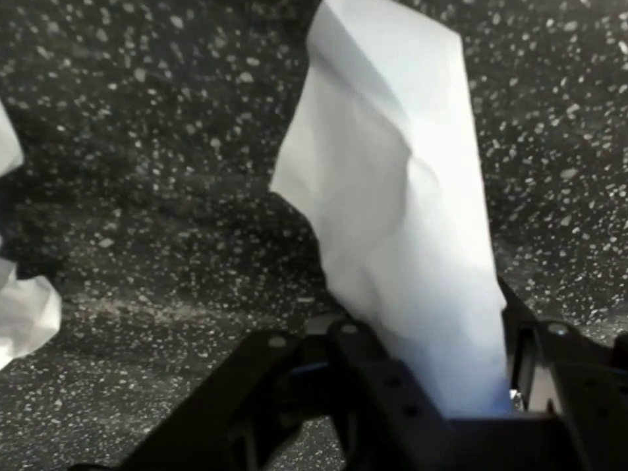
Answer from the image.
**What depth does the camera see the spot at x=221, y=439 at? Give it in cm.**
I'd say 8.4 centimeters.

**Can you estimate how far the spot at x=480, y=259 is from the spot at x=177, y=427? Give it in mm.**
That's roughly 74 millimeters.

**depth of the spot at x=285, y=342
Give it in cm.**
The depth is 11.5 centimeters.

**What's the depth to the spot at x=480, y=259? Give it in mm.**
113 millimeters from the camera.

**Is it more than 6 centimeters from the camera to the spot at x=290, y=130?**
yes

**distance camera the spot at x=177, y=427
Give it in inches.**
3.4 inches, roughly.

